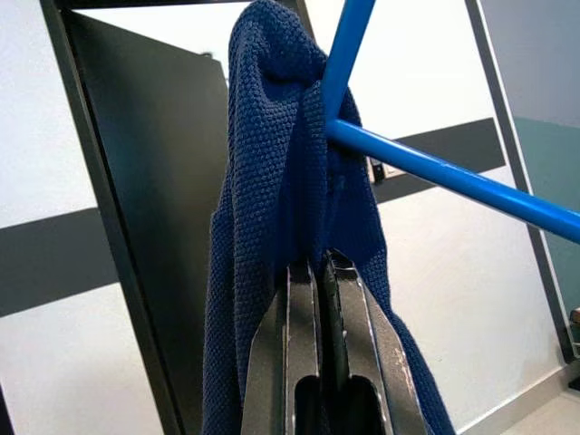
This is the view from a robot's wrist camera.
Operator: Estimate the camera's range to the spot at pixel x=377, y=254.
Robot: 0.12 m.
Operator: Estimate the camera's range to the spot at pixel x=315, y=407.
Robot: 0.06 m.
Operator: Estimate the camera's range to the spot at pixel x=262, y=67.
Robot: 0.10 m.
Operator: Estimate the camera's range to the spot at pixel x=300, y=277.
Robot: 0.09 m.
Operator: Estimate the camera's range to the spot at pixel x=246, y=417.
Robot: 0.06 m.
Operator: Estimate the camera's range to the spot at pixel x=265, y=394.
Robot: 0.06 m.
